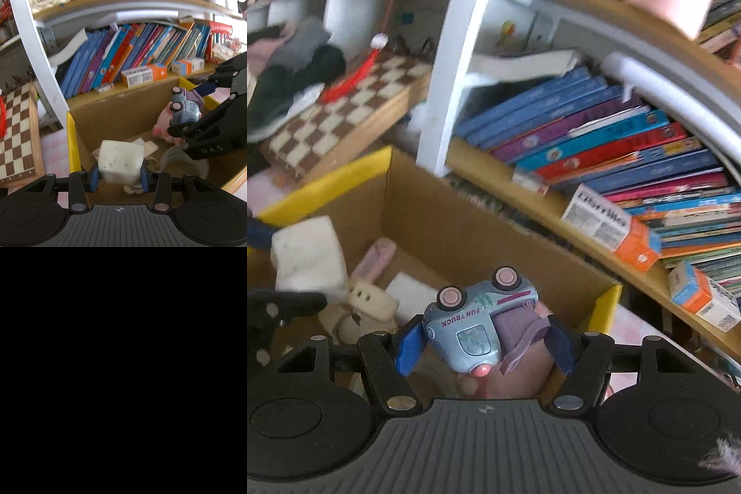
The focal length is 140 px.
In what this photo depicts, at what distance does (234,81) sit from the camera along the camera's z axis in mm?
105

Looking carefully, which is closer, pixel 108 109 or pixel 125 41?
pixel 108 109

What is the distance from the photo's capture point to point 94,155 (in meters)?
0.286

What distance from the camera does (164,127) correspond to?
0.261 meters

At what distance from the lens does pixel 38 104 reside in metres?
0.383

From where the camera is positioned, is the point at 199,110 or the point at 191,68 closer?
the point at 199,110

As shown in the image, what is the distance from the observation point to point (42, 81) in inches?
11.67

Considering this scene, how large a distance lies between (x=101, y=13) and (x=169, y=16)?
288 millimetres

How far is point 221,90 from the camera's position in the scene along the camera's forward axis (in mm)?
418

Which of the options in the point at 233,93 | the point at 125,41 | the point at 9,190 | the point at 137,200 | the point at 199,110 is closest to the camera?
the point at 233,93

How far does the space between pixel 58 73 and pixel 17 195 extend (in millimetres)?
420

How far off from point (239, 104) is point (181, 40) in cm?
45.8

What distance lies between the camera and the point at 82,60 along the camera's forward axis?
1.260 feet

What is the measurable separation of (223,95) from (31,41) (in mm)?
578

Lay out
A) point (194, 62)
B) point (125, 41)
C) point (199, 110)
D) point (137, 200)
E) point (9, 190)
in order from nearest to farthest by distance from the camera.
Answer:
point (199, 110), point (137, 200), point (9, 190), point (125, 41), point (194, 62)

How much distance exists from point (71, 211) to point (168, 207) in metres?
0.046

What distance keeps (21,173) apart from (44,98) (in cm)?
24.9

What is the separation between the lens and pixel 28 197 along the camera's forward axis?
5.6 cm

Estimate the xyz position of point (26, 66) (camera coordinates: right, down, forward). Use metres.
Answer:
(-0.408, -0.252, 0.466)

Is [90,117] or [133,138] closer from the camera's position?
[90,117]

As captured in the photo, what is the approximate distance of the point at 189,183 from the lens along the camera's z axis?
0.078 meters

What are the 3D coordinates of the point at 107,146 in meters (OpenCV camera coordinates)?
(-0.017, 0.024, 0.145)

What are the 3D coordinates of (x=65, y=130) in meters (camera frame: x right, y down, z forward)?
(-0.165, 0.018, 0.382)
